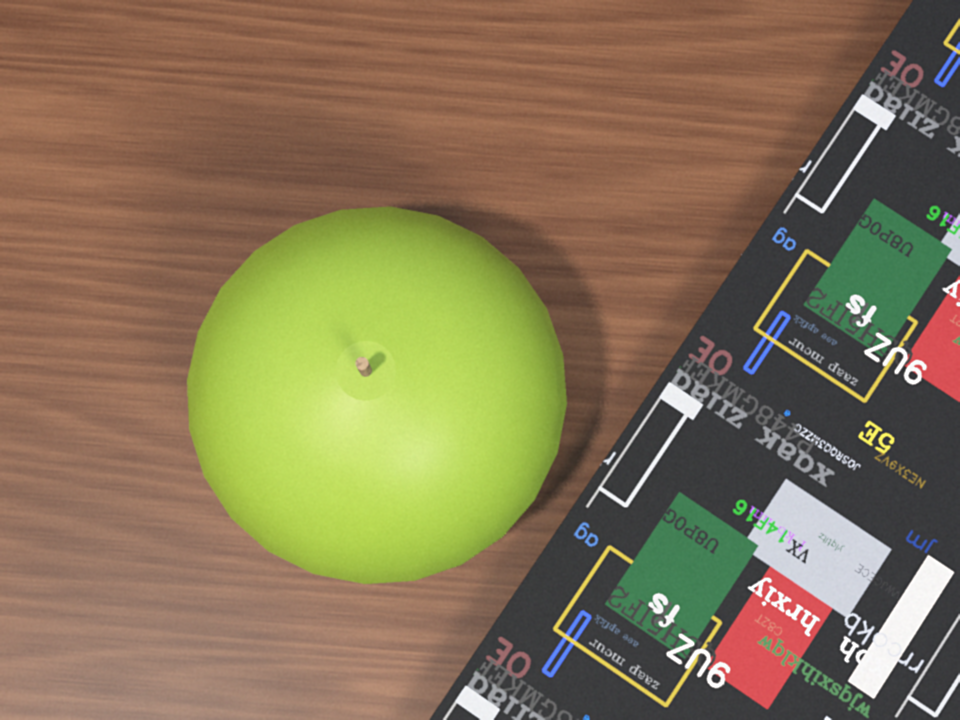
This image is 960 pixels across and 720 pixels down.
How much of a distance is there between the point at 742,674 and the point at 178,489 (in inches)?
5.52

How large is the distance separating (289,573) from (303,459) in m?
0.07

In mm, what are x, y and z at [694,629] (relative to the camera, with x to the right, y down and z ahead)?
(50, 62, 377)

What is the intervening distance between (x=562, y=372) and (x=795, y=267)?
7.4 centimetres

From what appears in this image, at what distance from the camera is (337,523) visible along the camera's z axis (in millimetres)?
327

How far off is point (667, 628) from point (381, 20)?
0.543 ft

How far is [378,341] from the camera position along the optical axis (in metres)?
0.32

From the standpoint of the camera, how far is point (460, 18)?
0.41 m

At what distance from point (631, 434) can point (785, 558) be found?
46 mm

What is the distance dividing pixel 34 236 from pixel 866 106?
8.10 inches

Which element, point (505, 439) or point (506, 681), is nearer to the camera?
point (505, 439)

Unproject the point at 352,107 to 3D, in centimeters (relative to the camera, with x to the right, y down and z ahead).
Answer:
(-3.2, -6.3, 40.7)

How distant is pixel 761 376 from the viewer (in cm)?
38.6

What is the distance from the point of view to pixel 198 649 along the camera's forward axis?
387 millimetres

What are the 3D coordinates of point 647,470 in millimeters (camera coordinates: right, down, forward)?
(39, 26, 383)

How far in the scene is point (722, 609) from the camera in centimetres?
37.8

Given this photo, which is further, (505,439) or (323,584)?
(323,584)

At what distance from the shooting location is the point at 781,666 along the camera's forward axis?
37.6 centimetres

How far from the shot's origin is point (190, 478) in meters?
0.39

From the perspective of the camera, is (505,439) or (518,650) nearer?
(505,439)

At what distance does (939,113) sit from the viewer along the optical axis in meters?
0.40
